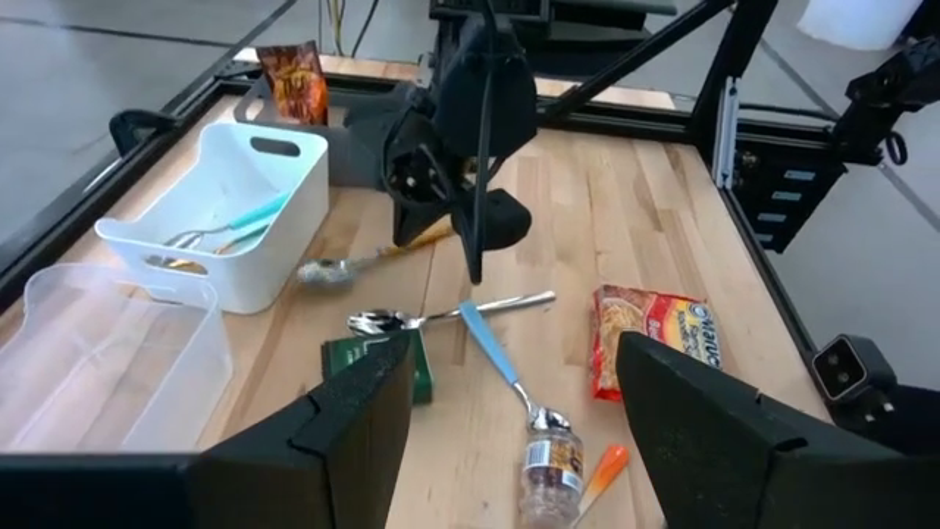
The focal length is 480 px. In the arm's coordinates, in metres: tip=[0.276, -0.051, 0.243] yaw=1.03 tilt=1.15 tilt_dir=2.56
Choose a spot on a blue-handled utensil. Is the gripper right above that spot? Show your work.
Blue-handled utensil: pixel (547, 419)
Spot straight below the gripper: below the picture
Offset right in the picture ≈ 0.068 m
Offset up in the picture ≈ 0.120 m
Picture right, in the arm's axes = (cos(yaw), sin(yaw)) = (cos(1.03), sin(1.03)) = (0.515, 0.857)
Picture up, in the arm's axes = (-sin(yaw), cos(yaw)) = (-0.857, 0.515)
Move = offset right * picture right + offset up * picture up = 0.068 * (0.515, 0.857) + 0.120 * (-0.857, 0.515) = (-0.068, 0.120) m
Goal = tip + move = (0.276, -0.051) + (-0.068, 0.120) = (0.208, 0.069) m
Length of the move = sqrt((-0.068)^2 + 0.120^2) = 0.138 m
Lined up (within 0.02 m)? 0.138 >= 0.02, so no
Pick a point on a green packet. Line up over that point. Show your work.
Green packet: pixel (341, 351)
Spot straight below the gripper: below the picture
Offset right in the picture ≈ -0.097 m
Offset up in the picture ≈ 0.159 m
Picture right, in the arm's axes = (cos(yaw), sin(yaw)) = (cos(1.03), sin(1.03)) = (0.515, 0.857)
Picture up, in the arm's axes = (-sin(yaw), cos(yaw)) = (-0.857, 0.515)
Move = offset right * picture right + offset up * picture up = -0.097 * (0.515, 0.857) + 0.159 * (-0.857, 0.515) = (-0.186, -0.001) m
Goal = tip + move = (0.276, -0.051) + (-0.186, -0.001) = (0.090, -0.052) m
Length of the move = sqrt((-0.186)^2 + (-0.001)^2) = 0.186 m
Already lined up (within 0.02 m)? 0.186 >= 0.02, so no
